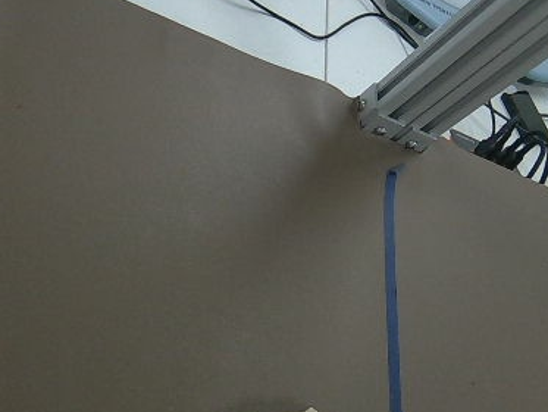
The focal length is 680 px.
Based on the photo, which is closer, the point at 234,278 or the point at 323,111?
the point at 234,278

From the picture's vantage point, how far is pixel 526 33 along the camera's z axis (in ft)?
1.49

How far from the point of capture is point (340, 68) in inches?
29.36

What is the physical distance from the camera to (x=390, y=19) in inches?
32.83

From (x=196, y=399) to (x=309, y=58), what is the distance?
0.44 metres

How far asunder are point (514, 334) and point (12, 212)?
0.39m

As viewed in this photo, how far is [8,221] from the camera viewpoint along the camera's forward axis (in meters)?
0.37

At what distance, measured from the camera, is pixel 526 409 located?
1.698 feet

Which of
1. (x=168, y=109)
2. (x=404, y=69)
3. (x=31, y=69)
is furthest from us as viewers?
(x=404, y=69)

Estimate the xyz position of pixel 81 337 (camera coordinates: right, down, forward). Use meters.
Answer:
(-0.104, 0.071, 0.365)

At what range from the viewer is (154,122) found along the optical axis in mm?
452

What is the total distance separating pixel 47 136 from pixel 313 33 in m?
0.41

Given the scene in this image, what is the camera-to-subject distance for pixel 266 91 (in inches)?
20.37

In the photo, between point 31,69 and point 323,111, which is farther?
point 323,111

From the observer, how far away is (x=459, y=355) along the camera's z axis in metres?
0.51

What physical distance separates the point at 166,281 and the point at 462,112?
0.27m

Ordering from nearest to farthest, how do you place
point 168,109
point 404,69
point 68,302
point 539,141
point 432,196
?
point 68,302 < point 168,109 < point 404,69 < point 432,196 < point 539,141

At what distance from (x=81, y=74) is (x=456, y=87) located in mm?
263

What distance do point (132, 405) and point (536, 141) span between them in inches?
21.31

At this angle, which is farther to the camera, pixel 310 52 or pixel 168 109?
pixel 310 52

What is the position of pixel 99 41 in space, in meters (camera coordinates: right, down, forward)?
(-0.117, -0.109, 0.457)

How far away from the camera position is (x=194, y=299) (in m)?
0.41

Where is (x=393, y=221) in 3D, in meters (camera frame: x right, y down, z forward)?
(0.092, 0.012, 0.529)
